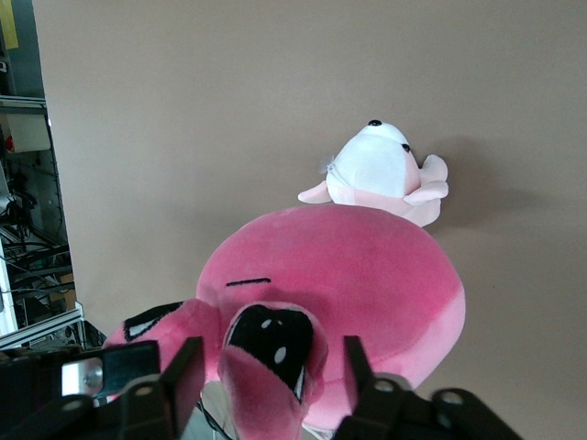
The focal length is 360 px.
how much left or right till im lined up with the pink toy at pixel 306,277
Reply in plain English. My estimate is 1.7 cm to the right.
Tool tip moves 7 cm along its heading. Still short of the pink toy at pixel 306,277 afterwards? No
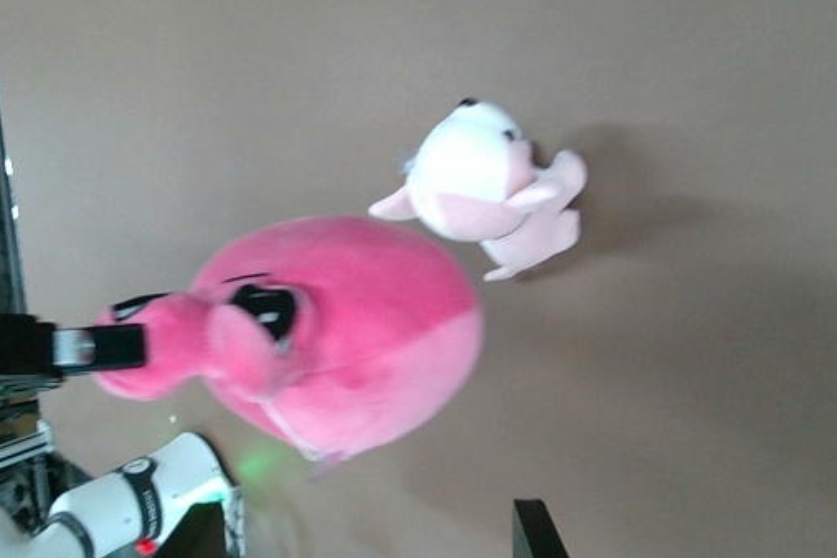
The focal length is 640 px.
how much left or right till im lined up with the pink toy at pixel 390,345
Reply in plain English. My estimate is 0.1 cm to the right.
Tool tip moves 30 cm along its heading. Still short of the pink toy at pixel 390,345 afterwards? No
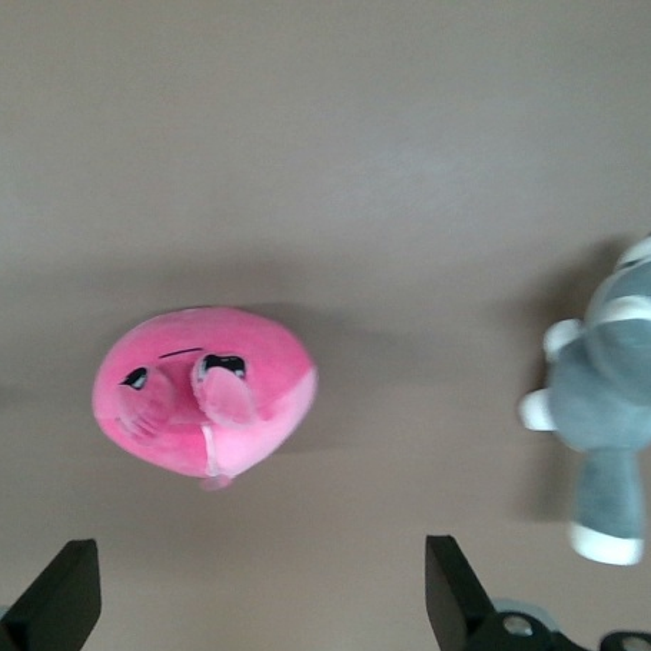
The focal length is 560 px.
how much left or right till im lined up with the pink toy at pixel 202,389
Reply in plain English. My estimate is 5.3 cm to the left.
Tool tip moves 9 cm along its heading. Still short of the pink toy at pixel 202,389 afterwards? Yes
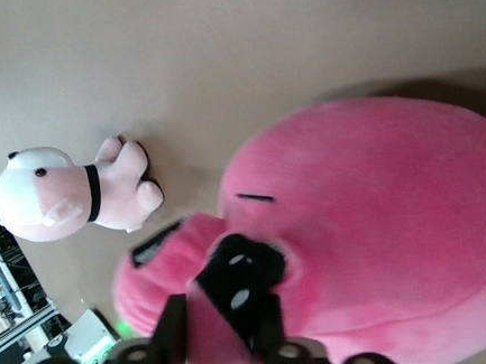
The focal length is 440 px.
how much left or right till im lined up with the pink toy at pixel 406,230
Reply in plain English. My estimate is 7.4 cm to the right.
